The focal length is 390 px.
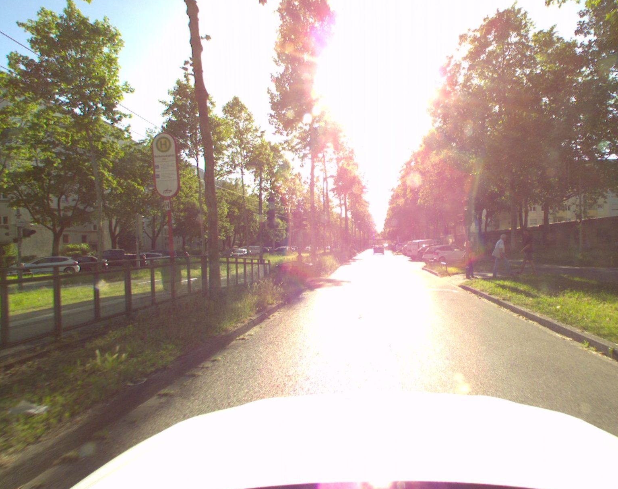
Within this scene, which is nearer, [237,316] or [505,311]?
[237,316]

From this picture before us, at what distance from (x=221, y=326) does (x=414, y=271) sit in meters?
17.2

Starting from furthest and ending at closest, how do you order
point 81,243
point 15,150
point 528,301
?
1. point 81,243
2. point 15,150
3. point 528,301

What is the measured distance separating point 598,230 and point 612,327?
53.1 meters

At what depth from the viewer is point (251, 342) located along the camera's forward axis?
6444 mm

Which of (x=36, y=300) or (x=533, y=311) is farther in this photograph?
(x=36, y=300)

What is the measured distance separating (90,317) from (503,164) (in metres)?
31.4

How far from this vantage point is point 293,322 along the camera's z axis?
313 inches

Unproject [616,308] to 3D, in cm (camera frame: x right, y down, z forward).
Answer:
(576, 118, 649)

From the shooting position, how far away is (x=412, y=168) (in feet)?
160

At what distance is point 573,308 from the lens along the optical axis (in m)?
6.97

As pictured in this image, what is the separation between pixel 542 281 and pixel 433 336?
698 cm

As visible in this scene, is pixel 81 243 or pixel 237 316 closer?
pixel 237 316

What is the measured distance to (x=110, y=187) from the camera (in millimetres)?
37971

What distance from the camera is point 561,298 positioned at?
7.97 meters

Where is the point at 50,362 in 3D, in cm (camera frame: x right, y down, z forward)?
(-277, 128, 484)

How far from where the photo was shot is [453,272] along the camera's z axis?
18.4 meters

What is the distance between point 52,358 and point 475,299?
918 cm

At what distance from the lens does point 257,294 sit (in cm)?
989

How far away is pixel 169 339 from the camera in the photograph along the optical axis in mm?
5802

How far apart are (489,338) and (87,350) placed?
5661 millimetres

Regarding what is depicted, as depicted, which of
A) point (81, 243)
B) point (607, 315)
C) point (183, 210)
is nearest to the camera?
point (607, 315)

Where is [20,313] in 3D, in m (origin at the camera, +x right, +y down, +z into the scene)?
(-6.41, 1.55, 10.09)
